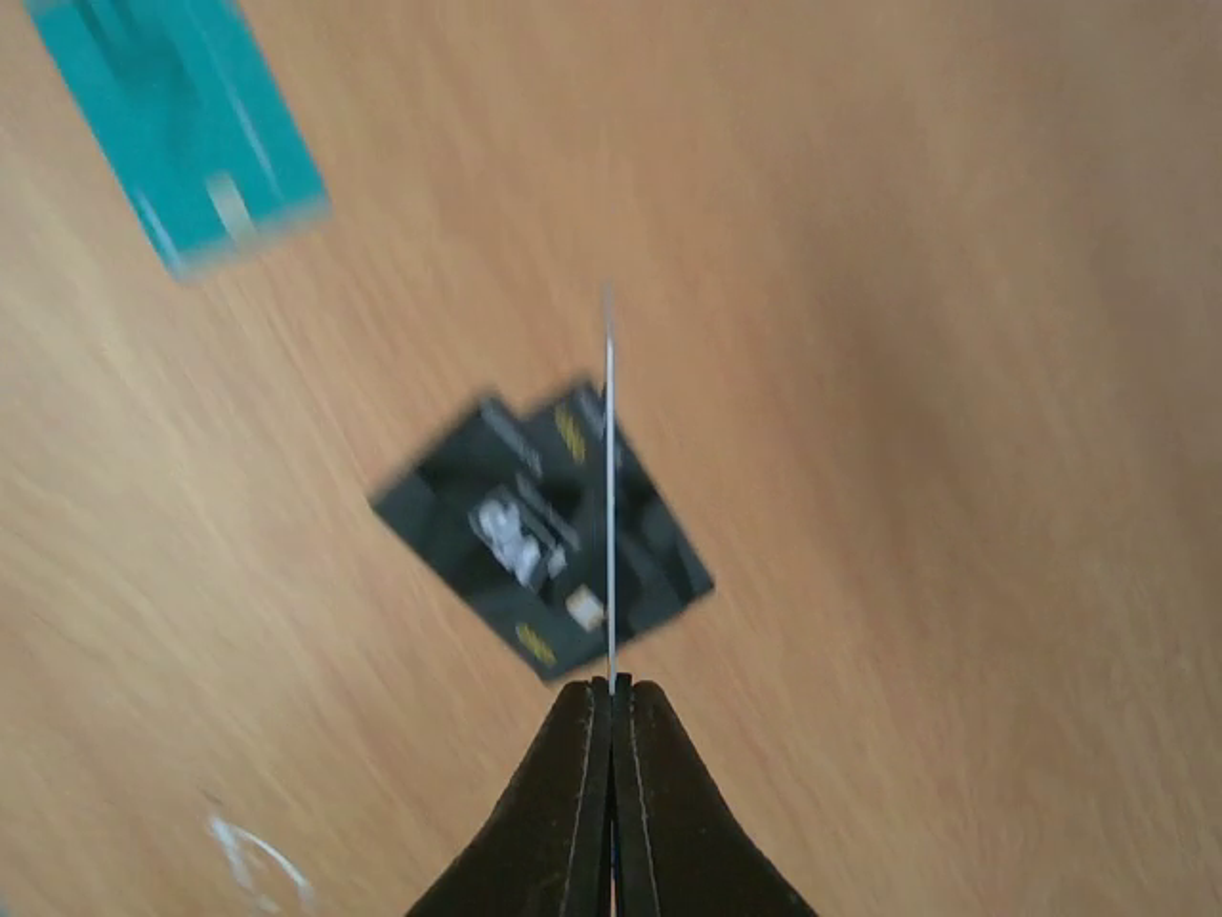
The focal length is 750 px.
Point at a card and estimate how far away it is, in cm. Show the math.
Pixel: (172, 85)
Edges: (100, 142), (263, 61)
Span in pixels = sqrt((263 - 100)**2 + (142 - 61)**2) = 182 px
Actual span ~ 5.2 cm
Depth = focal length * actual span / span in pixels = 750 * 5.2 / 182 = 21.4 cm
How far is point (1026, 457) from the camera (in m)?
0.256
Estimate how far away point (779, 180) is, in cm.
23.3
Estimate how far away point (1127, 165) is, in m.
0.244
